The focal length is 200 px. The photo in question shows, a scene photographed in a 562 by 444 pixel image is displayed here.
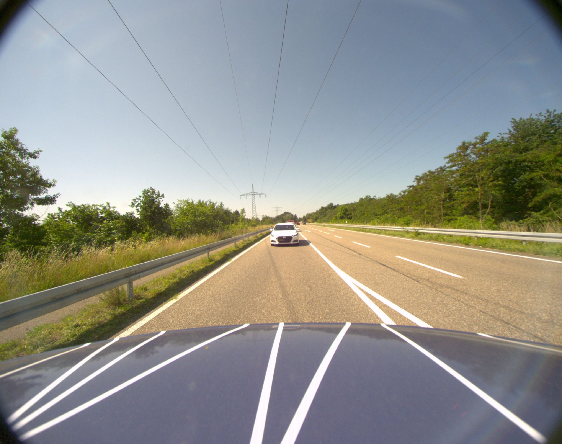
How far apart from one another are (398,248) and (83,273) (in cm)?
1343

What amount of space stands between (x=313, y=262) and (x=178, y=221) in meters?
14.6

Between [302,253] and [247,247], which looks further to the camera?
[247,247]

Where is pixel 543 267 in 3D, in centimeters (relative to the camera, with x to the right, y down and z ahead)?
(779, 130, 589)

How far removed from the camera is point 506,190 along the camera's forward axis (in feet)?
63.9

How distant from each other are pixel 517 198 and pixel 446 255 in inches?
832

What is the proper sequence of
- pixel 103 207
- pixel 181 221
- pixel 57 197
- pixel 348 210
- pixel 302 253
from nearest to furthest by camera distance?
pixel 302 253 < pixel 57 197 < pixel 103 207 < pixel 181 221 < pixel 348 210

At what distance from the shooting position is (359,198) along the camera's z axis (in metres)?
53.4

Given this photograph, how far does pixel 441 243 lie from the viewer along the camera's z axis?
11478 millimetres

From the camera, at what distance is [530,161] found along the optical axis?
1797 cm

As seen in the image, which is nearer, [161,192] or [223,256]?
[223,256]

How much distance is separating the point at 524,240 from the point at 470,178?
18.7m

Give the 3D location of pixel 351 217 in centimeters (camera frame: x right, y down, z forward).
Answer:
(2272, -211, 6440)

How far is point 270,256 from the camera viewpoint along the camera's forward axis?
30.9 feet

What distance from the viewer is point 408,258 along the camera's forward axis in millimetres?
7995

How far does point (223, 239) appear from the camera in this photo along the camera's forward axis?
62.7 ft

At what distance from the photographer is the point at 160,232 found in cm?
1563

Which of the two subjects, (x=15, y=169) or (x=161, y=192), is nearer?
(x=15, y=169)

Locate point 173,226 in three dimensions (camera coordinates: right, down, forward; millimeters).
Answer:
(-10037, 192, 18171)

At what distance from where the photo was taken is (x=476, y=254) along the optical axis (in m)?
8.17

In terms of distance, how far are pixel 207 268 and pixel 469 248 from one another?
39.5ft

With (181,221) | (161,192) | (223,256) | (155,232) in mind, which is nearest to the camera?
(223,256)

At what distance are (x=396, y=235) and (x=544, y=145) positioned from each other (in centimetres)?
1383
